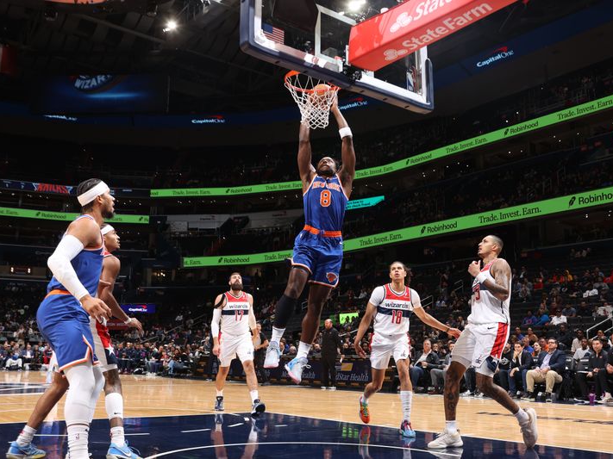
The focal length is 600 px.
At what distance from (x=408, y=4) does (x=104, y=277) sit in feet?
16.3

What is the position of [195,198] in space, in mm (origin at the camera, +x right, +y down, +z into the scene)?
(-8040, -2244, 43820)

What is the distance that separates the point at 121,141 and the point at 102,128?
1731 mm

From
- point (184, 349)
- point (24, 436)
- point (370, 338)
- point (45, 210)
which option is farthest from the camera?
point (45, 210)

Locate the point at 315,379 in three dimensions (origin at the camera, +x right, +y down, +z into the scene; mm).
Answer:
(308, 4869, 19623)

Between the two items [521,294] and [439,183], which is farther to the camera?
[439,183]

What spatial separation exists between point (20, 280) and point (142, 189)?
33.9 feet

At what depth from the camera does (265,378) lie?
20.7 m

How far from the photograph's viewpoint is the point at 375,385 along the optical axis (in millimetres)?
8192

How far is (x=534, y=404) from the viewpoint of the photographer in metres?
13.3

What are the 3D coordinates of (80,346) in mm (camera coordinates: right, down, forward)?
(-1595, 828, 4289)

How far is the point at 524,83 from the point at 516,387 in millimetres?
23250

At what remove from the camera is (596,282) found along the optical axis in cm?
2226

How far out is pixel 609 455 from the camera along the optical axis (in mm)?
5906

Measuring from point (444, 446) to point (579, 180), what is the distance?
23.4 m

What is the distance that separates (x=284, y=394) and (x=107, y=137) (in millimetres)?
37076

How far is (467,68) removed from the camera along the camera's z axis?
3193cm

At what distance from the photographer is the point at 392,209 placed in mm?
36034

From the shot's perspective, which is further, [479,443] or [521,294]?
[521,294]

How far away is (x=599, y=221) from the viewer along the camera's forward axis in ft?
102

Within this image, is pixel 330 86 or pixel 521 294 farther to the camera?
pixel 521 294

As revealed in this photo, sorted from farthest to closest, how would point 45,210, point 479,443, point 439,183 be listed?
point 45,210, point 439,183, point 479,443

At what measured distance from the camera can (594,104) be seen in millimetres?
26473
